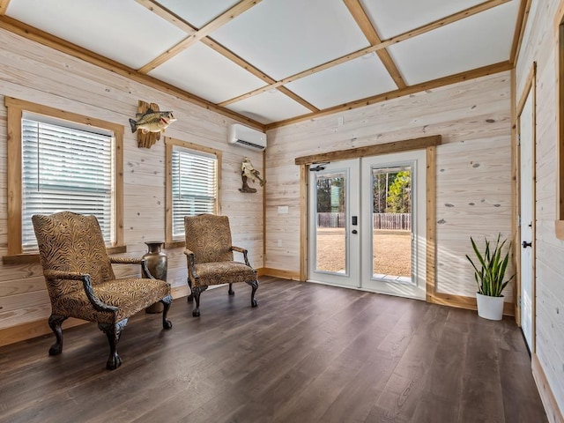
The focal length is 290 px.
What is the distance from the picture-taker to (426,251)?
3.65 m

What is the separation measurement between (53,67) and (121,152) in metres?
0.92

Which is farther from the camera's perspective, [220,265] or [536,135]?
[220,265]

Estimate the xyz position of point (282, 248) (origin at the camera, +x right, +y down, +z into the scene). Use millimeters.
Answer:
(8, 641, 5000)

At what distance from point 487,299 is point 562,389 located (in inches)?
70.8

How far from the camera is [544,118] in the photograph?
1758 mm

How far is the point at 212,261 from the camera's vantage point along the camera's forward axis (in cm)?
386

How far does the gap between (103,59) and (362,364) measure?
374 centimetres

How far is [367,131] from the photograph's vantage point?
163 inches

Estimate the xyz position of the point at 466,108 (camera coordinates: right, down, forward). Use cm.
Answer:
(215, -120, 341)

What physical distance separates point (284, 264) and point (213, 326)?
2.26 m

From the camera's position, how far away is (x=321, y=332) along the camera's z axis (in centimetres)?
268

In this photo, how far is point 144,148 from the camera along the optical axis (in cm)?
346

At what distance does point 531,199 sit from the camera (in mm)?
2186

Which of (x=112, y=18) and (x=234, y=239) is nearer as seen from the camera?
(x=112, y=18)

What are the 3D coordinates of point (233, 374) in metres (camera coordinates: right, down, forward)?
(-0.33, 1.11, 1.99)

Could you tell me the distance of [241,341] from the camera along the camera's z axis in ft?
8.21

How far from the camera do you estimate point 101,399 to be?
5.60 feet

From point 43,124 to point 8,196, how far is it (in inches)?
28.4

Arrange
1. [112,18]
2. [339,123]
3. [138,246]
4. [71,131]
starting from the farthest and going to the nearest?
[339,123]
[138,246]
[71,131]
[112,18]

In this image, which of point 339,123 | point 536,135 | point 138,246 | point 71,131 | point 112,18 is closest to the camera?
point 536,135

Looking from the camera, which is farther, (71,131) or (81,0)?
(71,131)

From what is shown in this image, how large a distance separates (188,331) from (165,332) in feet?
0.67
